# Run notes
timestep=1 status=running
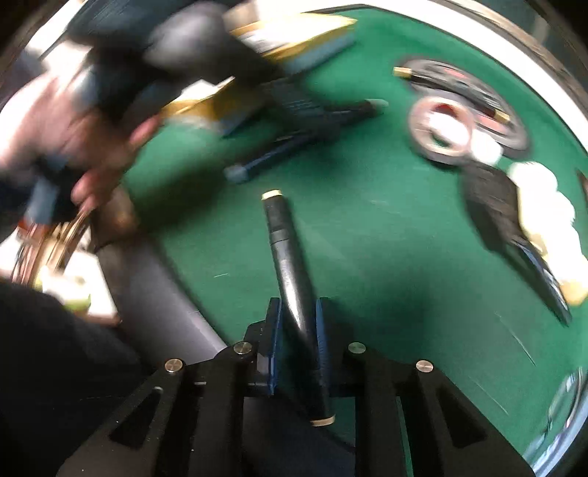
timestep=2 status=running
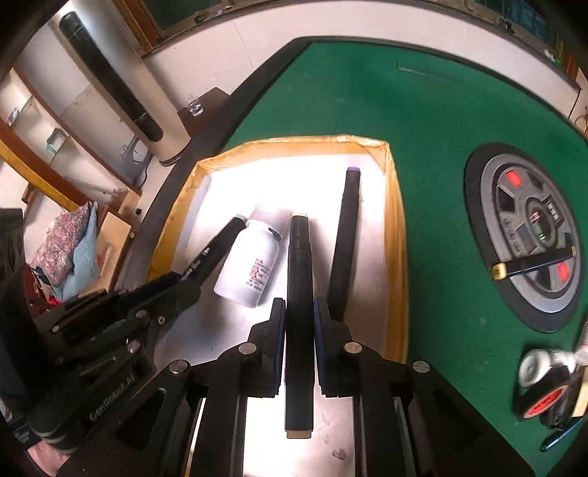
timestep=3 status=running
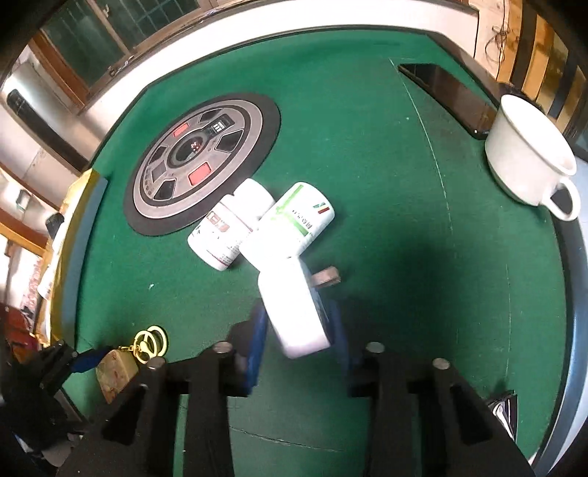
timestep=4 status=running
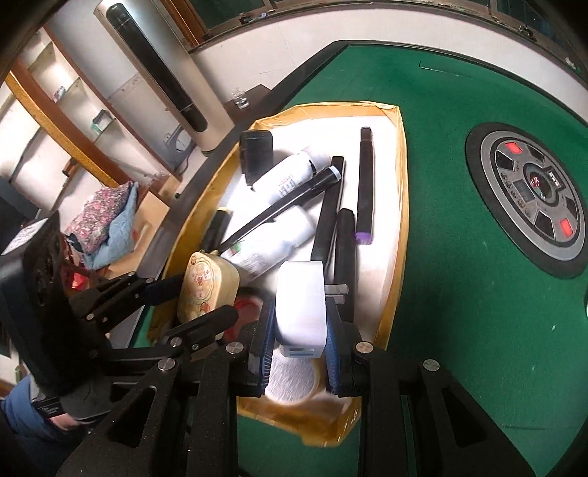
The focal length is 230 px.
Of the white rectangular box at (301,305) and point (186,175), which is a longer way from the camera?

point (186,175)

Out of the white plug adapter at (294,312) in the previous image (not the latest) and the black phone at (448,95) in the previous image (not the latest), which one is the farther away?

the black phone

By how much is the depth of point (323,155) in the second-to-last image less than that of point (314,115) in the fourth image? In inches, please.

1.5 inches

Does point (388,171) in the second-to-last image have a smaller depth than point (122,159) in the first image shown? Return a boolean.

false

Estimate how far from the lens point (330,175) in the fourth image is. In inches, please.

7.5 inches

